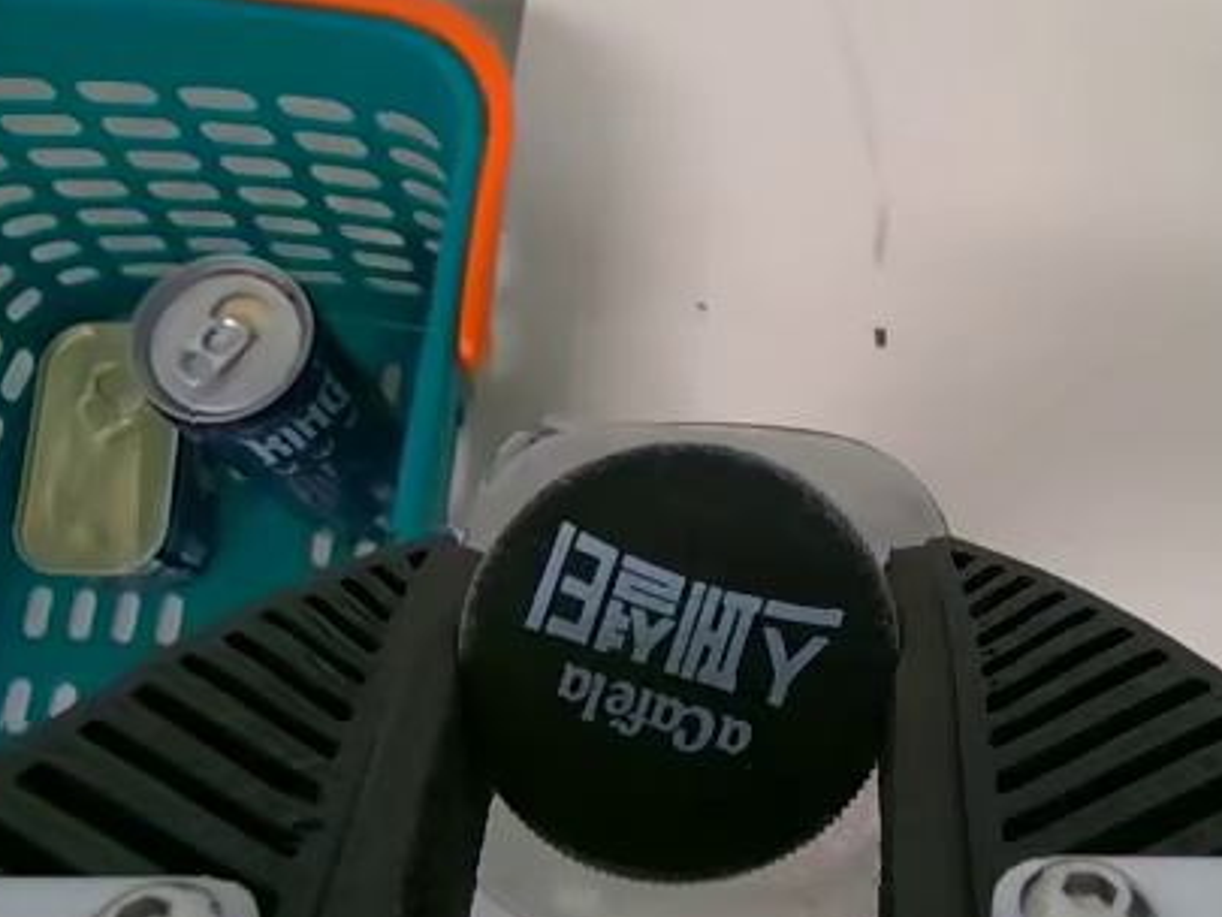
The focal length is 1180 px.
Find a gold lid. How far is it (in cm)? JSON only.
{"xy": [98, 466], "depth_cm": 44.5}
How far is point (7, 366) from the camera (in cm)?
47.7
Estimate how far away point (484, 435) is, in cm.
36.4
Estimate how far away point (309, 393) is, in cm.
36.1
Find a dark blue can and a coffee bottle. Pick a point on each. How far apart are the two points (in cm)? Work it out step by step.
Dark blue can: pixel (267, 375), depth ≈ 35.3 cm
Coffee bottle: pixel (680, 665), depth ≈ 10.3 cm
Difference in the image plane ≈ 15.1 cm
Depth difference = 35.3 - 10.3 = 25.0 cm
Straight-line distance = √(difference in the image plane² + depth difference²) = √(15.1² + 25.0²) = 29.2 cm
